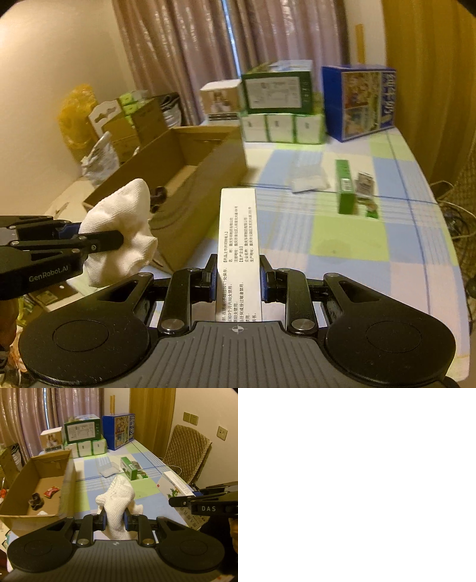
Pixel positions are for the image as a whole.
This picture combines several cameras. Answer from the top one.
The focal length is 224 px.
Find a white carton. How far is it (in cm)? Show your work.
Location: (235, 226)
Opposite edges: (217, 254), (259, 255)
Span in pixels = sqrt((259 - 217)^2 + (255 - 254)^2) = 42 px
Actual span ≈ 2.4 cm
Depth = focal length * actual span / span in pixels = 224 * 2.4 / 42 = 12.8 cm
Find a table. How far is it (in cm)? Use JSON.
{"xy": [351, 239], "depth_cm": 37.0}
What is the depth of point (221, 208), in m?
0.147
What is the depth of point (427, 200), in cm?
38.4
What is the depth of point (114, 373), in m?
0.034
